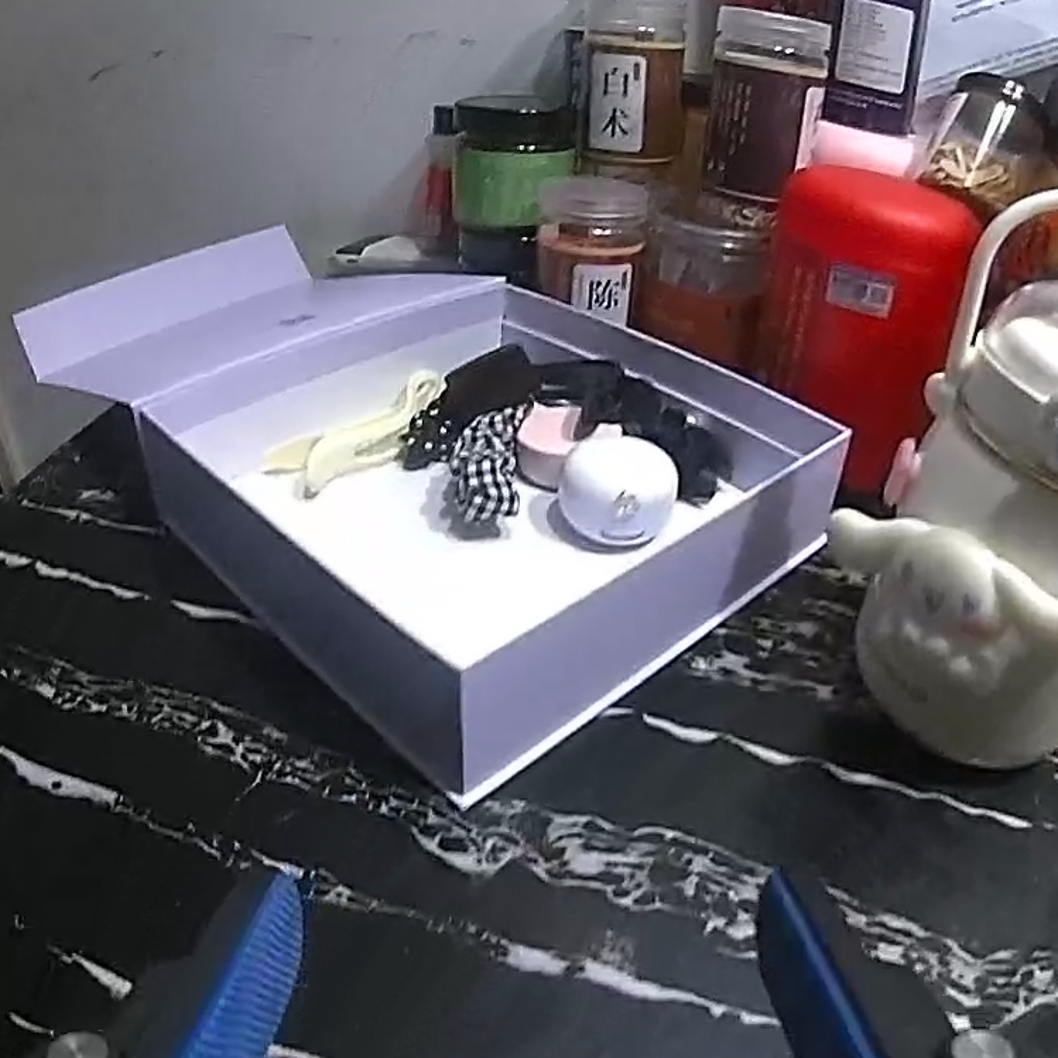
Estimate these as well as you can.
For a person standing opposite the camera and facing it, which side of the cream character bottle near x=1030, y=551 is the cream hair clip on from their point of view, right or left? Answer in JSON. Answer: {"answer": "right"}
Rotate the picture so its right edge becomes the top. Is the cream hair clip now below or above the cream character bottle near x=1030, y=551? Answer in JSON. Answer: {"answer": "below"}
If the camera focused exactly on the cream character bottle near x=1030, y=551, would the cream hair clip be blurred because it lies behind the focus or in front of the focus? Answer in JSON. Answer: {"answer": "behind the focus"}
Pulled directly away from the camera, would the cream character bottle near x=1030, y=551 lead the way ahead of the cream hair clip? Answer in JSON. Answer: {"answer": "no"}
